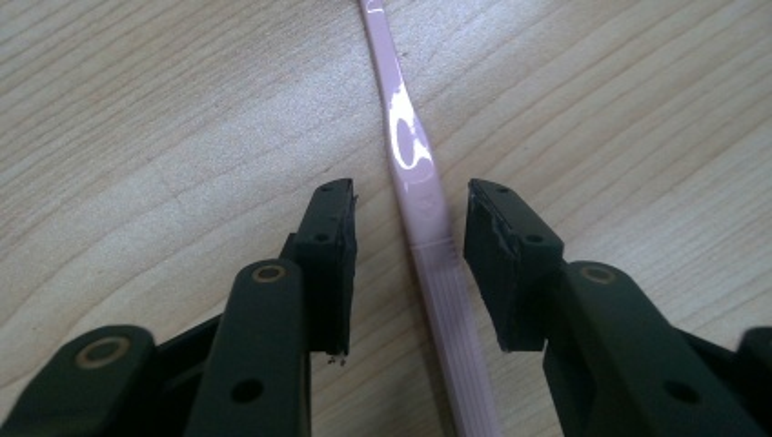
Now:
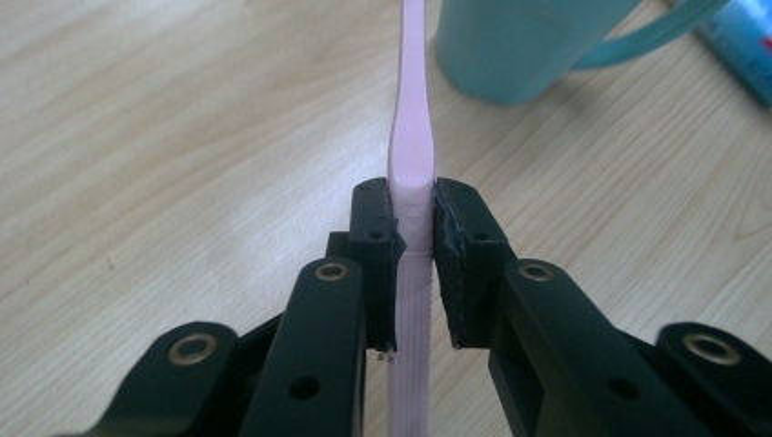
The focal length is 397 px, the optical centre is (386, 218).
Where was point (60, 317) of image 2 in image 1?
out of view
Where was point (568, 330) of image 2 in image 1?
on the gripper
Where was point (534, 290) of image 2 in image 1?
on the gripper
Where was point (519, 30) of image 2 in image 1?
out of view
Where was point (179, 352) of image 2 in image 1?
on the gripper
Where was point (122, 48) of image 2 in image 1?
out of view
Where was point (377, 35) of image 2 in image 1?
out of view
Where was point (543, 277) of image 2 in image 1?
on the gripper
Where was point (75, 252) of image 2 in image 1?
out of view
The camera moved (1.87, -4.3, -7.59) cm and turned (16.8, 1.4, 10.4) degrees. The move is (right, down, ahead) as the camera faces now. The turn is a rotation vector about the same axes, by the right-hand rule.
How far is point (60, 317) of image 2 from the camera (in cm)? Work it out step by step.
Match in image 1: out of view, so can't triangulate
Depth by eye ≈ 18.0 cm
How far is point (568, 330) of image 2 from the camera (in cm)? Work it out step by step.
Match in image 1: it moves with the camera, so can't triangulate
Depth by eye ≈ 6.1 cm
